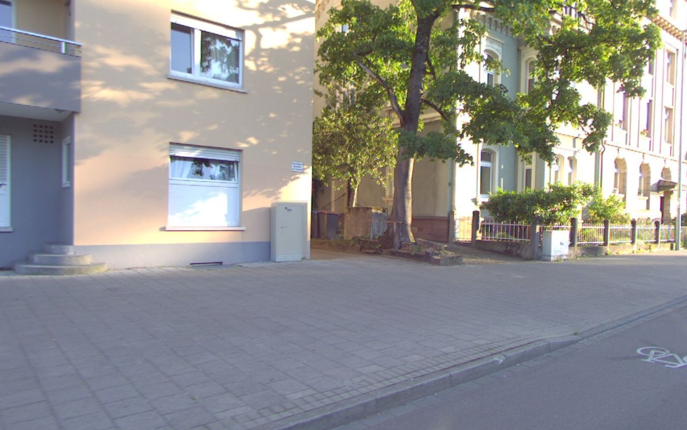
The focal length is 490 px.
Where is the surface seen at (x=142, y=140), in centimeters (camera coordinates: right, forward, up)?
(-422, 1033, 149)

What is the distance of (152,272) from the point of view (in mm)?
9527

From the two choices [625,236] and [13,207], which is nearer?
[13,207]

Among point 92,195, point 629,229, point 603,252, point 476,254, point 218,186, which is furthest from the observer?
point 629,229

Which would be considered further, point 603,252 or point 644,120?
point 644,120

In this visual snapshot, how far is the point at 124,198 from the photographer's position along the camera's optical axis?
10.2 meters

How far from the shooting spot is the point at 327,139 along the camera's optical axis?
17127 millimetres

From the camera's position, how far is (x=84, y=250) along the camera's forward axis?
9.69m

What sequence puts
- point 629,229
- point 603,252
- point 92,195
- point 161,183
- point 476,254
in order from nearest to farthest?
point 92,195
point 161,183
point 476,254
point 603,252
point 629,229

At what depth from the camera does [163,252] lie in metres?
10.7

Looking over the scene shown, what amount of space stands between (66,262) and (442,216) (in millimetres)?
13221

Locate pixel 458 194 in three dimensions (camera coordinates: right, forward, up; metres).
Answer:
(4.36, 18.76, 0.74)

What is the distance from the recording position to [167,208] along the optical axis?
35.3 ft

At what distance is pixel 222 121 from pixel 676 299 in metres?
10.2

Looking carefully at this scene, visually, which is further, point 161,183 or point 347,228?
point 347,228

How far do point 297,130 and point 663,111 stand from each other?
1139 inches

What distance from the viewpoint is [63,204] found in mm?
10433

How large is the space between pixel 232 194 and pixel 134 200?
7.61 feet

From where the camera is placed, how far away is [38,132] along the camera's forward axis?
1042cm

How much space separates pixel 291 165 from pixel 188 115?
284 cm

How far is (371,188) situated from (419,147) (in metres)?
9.09

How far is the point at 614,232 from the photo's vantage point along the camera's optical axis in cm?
1952

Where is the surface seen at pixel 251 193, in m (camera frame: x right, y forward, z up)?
(-2.25, 11.96, 0.49)
